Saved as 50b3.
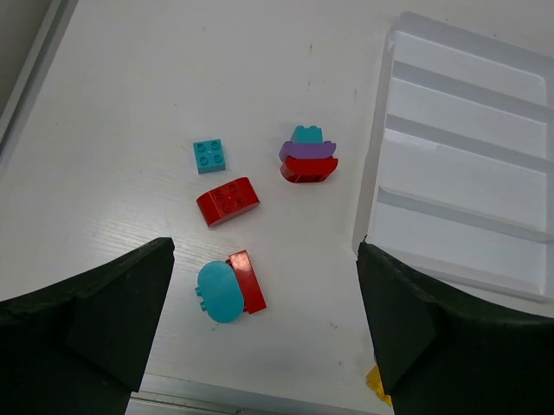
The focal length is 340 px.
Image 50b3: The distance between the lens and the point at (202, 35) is 434 millimetres.
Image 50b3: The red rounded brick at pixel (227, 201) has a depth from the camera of 355 millimetres.
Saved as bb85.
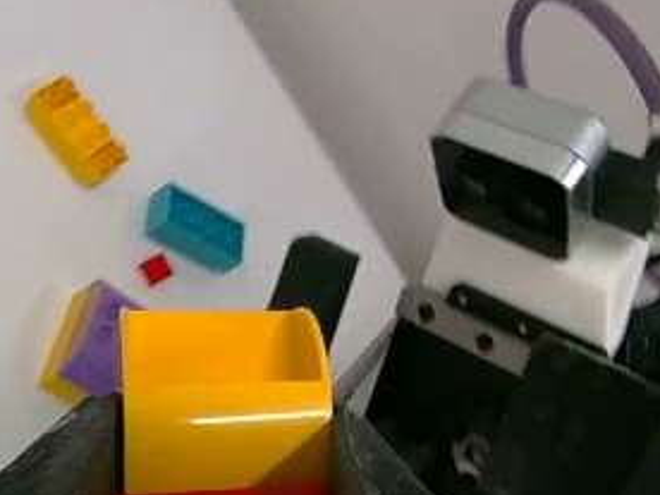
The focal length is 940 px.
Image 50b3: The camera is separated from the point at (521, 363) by 53 millimetres.
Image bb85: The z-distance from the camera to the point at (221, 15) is 739 millimetres.
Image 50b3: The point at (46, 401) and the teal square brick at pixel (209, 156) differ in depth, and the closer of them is the point at (46, 401).
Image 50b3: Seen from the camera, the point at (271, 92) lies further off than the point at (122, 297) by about 329 millimetres.
